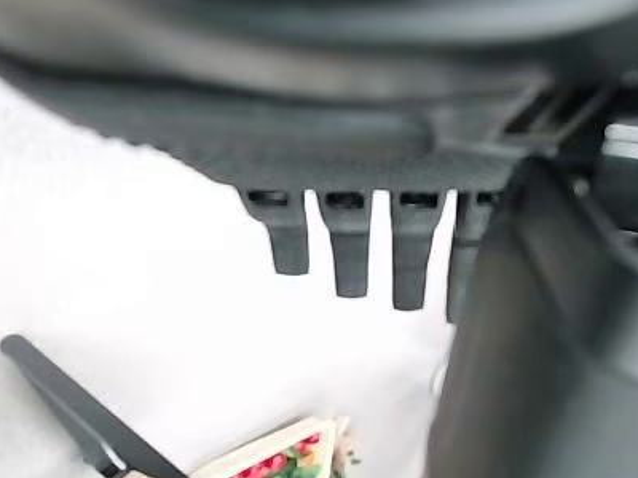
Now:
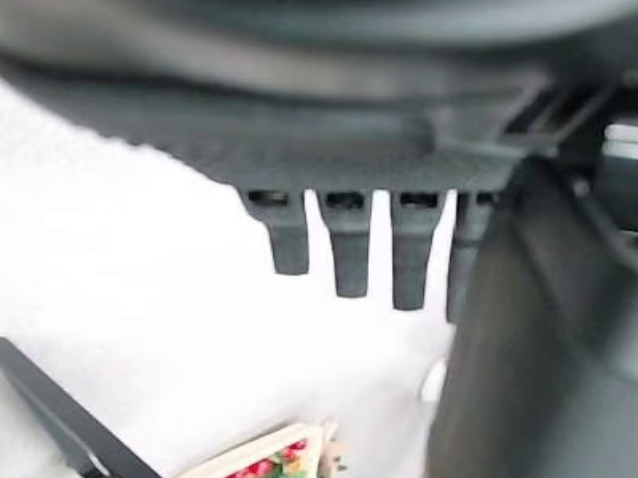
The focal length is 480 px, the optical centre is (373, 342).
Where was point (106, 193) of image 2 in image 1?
[115, 189]
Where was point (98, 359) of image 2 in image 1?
[111, 356]
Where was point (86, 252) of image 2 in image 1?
[97, 249]
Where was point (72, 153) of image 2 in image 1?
[81, 150]
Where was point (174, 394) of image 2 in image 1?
[187, 390]
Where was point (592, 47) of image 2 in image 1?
on the gripper
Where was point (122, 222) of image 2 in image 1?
[131, 218]
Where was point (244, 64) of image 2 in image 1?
on the gripper
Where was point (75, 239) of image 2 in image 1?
[86, 236]
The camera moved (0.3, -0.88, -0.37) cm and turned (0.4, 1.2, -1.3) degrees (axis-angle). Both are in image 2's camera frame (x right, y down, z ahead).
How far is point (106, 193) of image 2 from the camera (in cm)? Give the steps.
Match in image 1: (115, 189)
Lens distortion: small
Without the rotation = (115, 189) rotated by (-0.4, -1.2, 1.3) degrees = (106, 185)
Parallax in y = 185 - 193 = -8 px, too small to triangulate
Depth ~ 69.4 cm
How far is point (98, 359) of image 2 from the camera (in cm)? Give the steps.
Match in image 1: (111, 356)
Lens distortion: small
Without the rotation = (111, 356) rotated by (-0.4, -1.2, 1.3) degrees = (97, 353)
Parallax in y = 353 - 359 = -6 px, too small to triangulate
Depth ~ 79.5 cm
